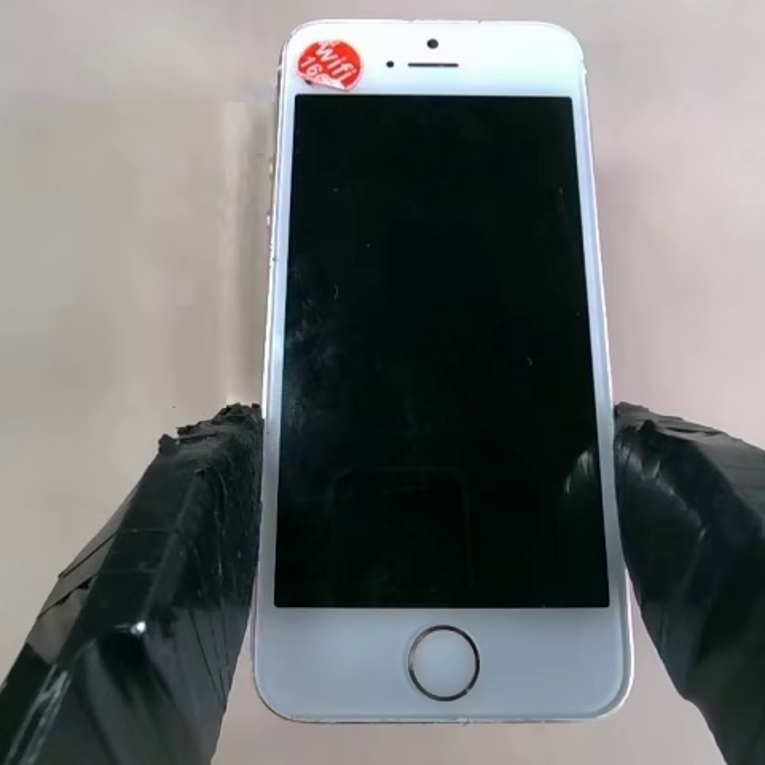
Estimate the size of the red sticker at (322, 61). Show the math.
Actual size ≈ 1.1 cm
Edges: (301, 57), (360, 69)
Size in pixels = sqrt((360 - 301)^2 + (69 - 57)^2) = 60 px
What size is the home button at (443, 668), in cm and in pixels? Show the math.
Actual size ≈ 1.0 cm
Edges: (443, 625), (443, 700)
Size in pixels = 700 - 625 = 75 px
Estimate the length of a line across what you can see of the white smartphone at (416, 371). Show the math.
Actual size ≈ 5.4 cm
Edges: (265, 371), (608, 371)
Size in pixels = 608 - 265 = 343 px
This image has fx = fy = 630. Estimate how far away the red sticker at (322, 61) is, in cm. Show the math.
Distance = focal length * actual size / size in pixels = 630 * 1.1 / 60 = 11.6 cm
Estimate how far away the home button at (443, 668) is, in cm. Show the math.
Distance = focal length * actual size / size in pixels = 630 * 1.0 / 75 = 8.4 cm
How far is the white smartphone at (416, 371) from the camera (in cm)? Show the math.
Distance = focal length * actual size / size in pixels = 630 * 5.4 / 343 = 9.9 cm
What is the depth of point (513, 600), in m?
0.09
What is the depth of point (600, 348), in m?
0.10
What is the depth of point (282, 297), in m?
0.10
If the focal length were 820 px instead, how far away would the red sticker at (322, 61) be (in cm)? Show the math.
Distance = focal length * actual size / size in pixels = 820 * 1.1 / 60 = 15.0 cm
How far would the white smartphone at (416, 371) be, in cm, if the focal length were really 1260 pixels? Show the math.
Distance = focal length * actual size / size in pixels = 1260 * 5.4 / 343 = 19.8 cm
